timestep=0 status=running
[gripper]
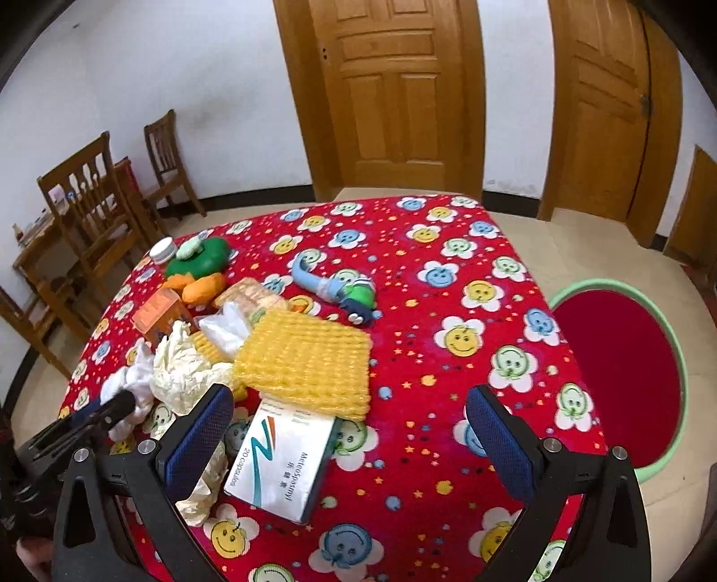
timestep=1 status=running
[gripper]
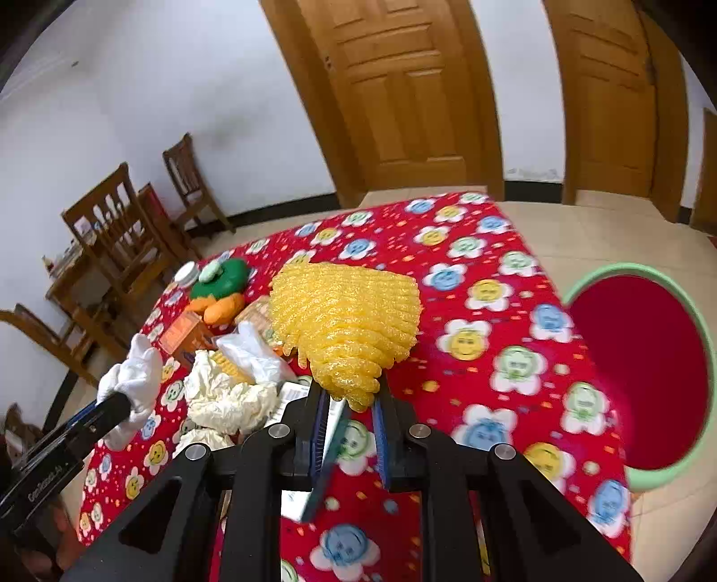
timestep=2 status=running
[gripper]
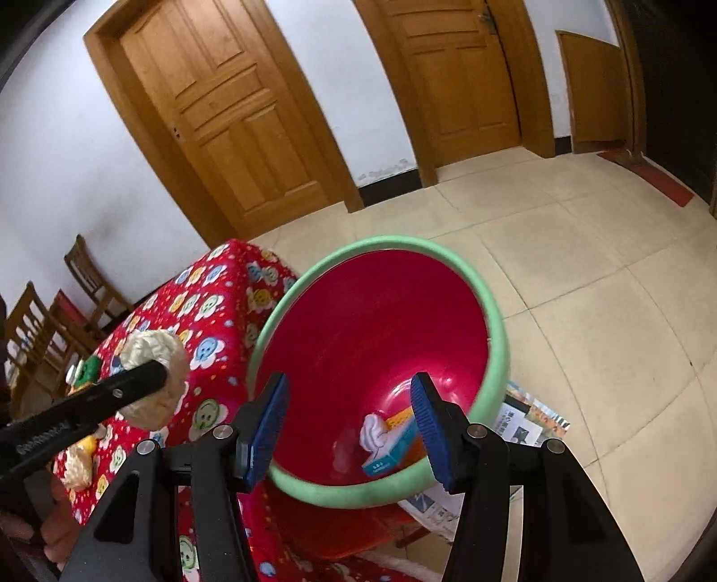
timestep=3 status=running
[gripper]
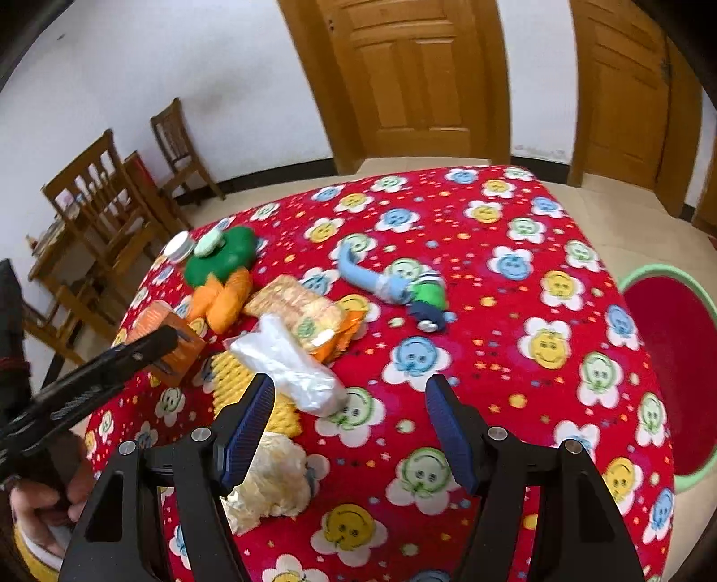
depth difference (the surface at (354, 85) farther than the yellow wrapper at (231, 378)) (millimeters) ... 1023
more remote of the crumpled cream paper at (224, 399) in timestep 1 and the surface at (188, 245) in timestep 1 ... surface at (188, 245) in timestep 1
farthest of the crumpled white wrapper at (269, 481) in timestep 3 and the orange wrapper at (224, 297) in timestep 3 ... orange wrapper
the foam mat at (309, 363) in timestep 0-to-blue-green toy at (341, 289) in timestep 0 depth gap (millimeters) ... 76
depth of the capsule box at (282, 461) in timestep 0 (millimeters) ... 132
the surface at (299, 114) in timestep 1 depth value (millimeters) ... 1251
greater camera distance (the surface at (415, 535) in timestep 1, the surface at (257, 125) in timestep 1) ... surface at (257, 125) in timestep 1
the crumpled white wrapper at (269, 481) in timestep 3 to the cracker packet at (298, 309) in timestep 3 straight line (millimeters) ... 114
